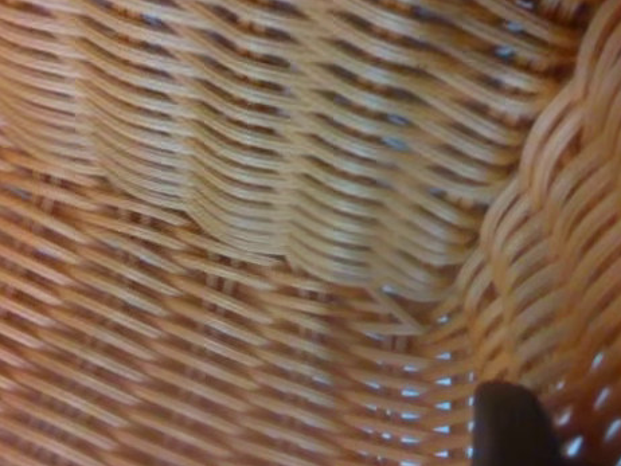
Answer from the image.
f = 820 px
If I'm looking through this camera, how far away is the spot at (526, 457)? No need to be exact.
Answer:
10 centimeters
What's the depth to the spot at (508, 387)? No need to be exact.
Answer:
12 centimeters
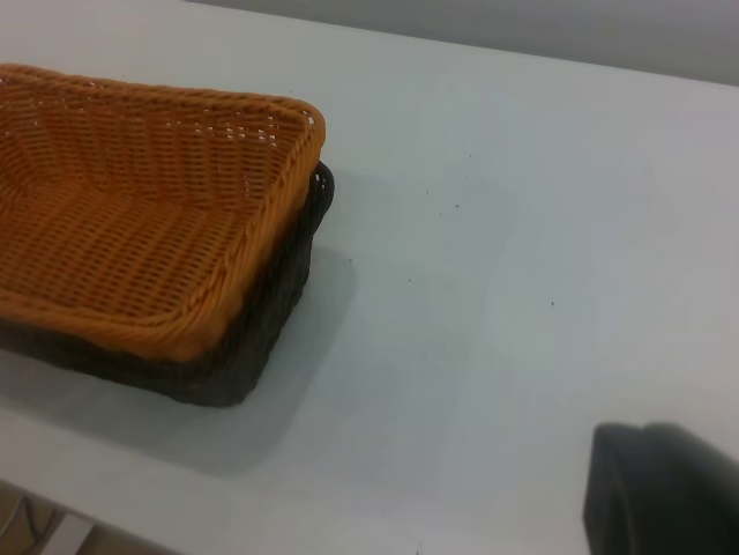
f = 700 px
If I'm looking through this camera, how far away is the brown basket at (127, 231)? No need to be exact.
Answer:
52 centimeters
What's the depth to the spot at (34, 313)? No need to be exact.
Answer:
35 centimeters
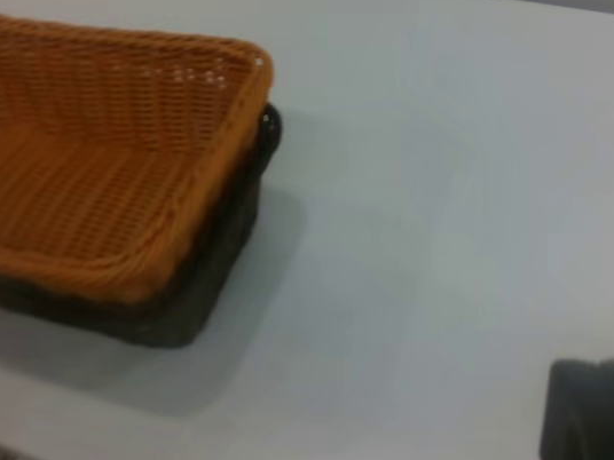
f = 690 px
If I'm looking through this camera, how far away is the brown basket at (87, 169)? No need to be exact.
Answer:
52 centimeters
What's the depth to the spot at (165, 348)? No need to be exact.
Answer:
44 centimeters
